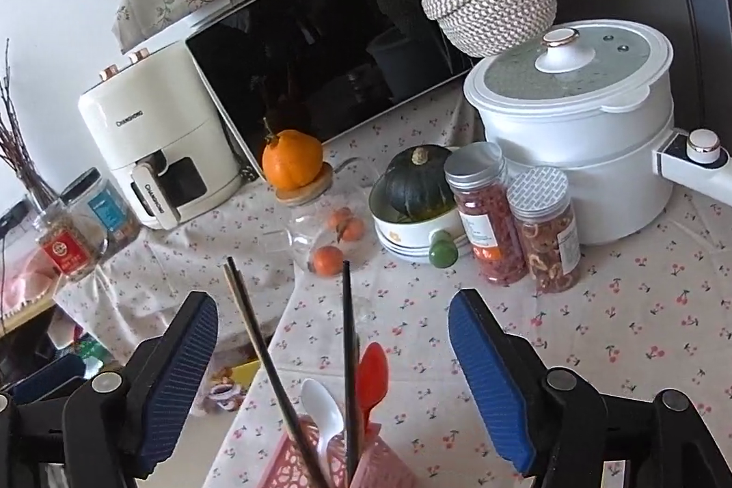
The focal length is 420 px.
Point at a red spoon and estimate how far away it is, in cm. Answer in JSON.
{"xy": [372, 378], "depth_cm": 23.5}
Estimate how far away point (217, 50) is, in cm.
55.3
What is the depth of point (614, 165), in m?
0.32
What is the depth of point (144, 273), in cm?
71.4
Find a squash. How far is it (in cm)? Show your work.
Position in the image: (292, 160)
Opposite edges: (261, 160), (322, 160)
Apparent span = 322 - 261 = 61 px
Physical span ~ 7.7 cm
Depth = focal length * physical span / apparent span = 420 * 7.7 / 61 = 53.0 cm
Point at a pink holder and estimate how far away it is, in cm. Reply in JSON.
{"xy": [383, 480], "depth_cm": 24.9}
